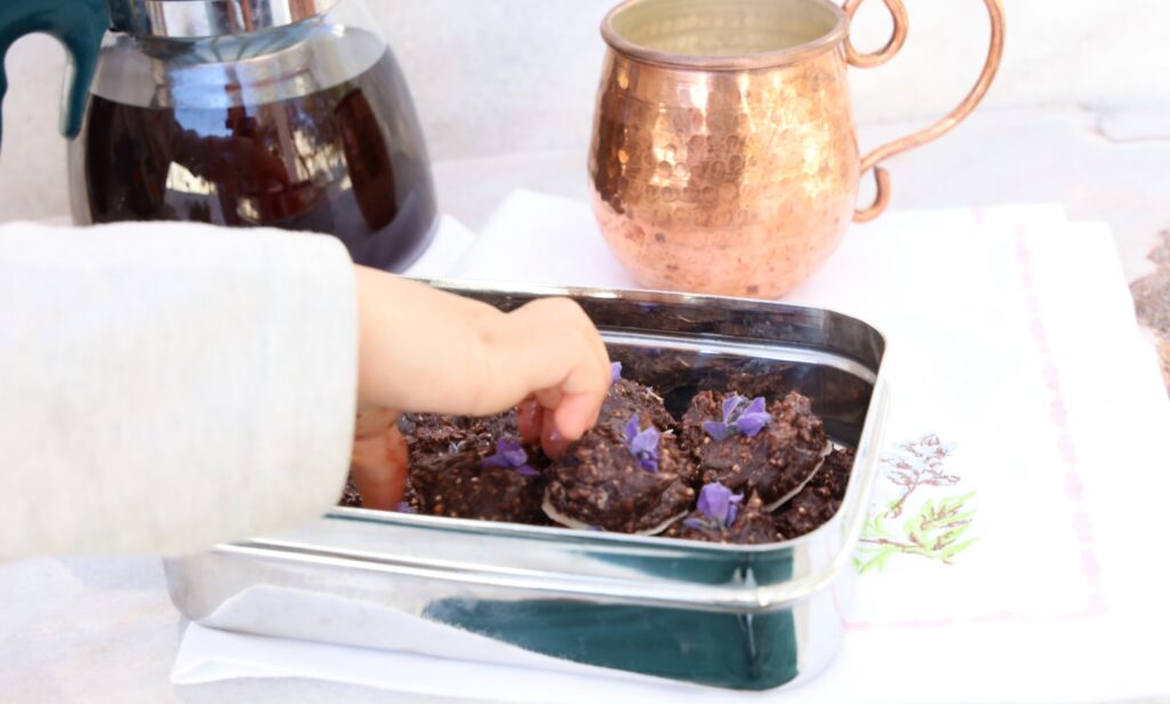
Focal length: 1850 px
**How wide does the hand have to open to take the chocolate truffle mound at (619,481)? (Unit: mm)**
36 mm

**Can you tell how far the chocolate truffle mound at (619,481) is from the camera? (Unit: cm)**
50.3 cm

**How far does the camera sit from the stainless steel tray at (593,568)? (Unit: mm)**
466 mm

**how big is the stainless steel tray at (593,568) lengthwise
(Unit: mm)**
182 mm

